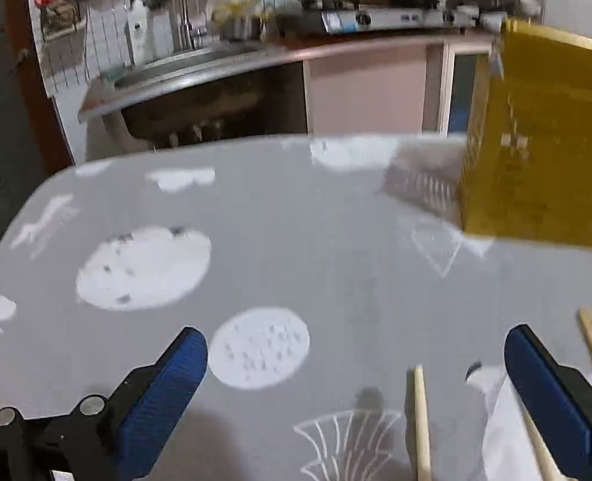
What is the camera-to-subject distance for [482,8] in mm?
1506

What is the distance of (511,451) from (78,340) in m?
0.274

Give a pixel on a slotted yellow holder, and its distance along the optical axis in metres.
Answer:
(559,149), 0.195 metres

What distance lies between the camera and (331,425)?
0.166 m

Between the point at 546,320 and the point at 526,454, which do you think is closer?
the point at 526,454

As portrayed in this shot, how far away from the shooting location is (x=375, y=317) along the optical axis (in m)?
0.215

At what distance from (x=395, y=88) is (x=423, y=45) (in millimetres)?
205

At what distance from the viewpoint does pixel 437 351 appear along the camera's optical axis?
0.190 metres

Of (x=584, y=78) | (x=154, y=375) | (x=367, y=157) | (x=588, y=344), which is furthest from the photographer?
(x=367, y=157)

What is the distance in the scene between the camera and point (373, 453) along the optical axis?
0.151 metres

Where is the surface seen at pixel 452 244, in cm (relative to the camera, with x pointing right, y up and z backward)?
(11.7, -0.4, -25.4)

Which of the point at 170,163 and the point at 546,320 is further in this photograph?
the point at 170,163

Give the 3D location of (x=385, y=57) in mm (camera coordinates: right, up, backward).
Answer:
(283, 617, -1078)

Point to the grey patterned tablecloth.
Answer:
[260,243]

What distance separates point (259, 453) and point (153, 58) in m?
1.364

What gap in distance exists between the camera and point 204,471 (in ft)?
0.493

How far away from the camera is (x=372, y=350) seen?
0.197 m

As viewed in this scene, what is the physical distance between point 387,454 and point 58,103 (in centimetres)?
149.5

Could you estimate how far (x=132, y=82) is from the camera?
86.2 centimetres
